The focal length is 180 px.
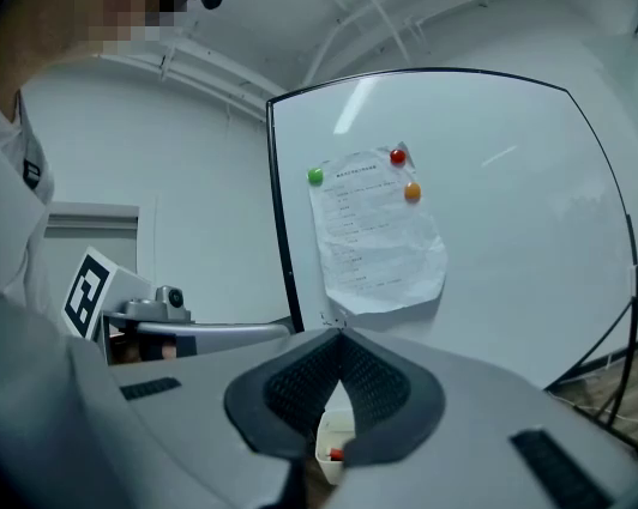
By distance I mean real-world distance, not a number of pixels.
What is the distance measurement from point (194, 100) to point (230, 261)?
133.8 cm

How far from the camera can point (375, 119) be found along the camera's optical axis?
30.0 centimetres

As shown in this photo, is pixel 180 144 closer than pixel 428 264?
No

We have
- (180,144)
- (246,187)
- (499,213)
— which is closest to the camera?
(499,213)

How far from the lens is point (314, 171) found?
0.327 meters

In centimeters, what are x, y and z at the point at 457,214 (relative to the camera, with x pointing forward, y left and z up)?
(26.8, -24.9, 6.9)

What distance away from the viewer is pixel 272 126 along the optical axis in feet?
1.164

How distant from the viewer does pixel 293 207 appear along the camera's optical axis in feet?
1.118

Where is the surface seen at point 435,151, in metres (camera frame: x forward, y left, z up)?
(0.274, -0.222, 0.198)

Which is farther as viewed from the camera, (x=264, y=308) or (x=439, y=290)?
(x=264, y=308)

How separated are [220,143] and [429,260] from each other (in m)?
1.599

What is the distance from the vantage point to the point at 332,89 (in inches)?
12.62

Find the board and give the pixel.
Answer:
(515,204)

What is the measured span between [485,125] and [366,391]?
50.9 centimetres

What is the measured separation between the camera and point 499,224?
246 mm

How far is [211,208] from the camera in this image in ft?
3.601

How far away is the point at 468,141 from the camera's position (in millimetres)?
255

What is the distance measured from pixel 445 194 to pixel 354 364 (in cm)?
32.5
